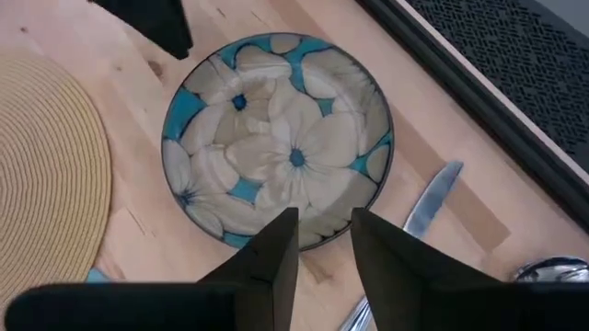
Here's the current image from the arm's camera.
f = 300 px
Q1. If you index the photo as a matrix with rows counted from the top, does the spoon at (x=552, y=269) sit in an earlier row than the knife at (x=431, y=199)?
A1. no

Q2. To push the spoon at (x=552, y=269) toward the knife at (x=431, y=199), which side of the spoon at (x=552, y=269) does my hand go on, left or right, from the camera's view?
A2. right

Q3. For someone facing the camera, would it be right to tell them the knife at (x=431, y=199) is on their right compared to the spoon at (x=552, y=269)?
A3. yes

